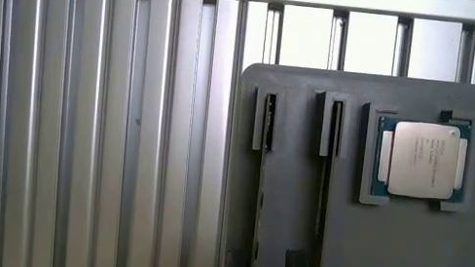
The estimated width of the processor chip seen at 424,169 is 3.9 centimetres.
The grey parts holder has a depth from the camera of 23.1 centimetres.
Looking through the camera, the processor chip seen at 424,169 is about 21.5 centimetres away.
